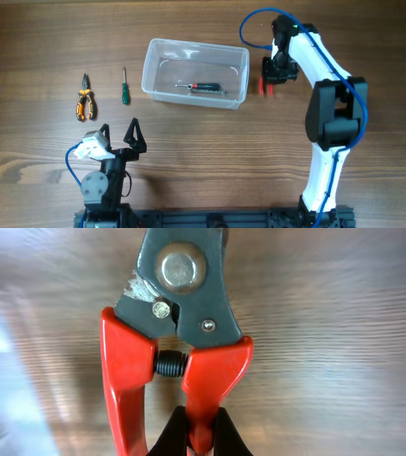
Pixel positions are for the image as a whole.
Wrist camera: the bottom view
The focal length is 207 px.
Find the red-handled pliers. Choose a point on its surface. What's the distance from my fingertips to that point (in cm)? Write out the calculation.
Where the fingertips would meet: pixel (200, 416), depth: about 9.5 cm
Red-handled pliers: pixel (184, 360), depth: about 7.8 cm
Ahead = object depth - fingertip depth = 7.8 - 9.5 = -1.7 cm
Right of the fingertips: about -0.6 cm
Down from the fingertips: about -2.7 cm
Distance = sqrt(ahead^2 + right^2 + down^2) = sqrt((-1.7)^2 + (-0.6)^2 + (-2.7)^2) = 3.2 cm
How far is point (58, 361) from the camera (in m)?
0.116
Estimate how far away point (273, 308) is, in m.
0.097
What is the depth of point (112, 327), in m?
0.071
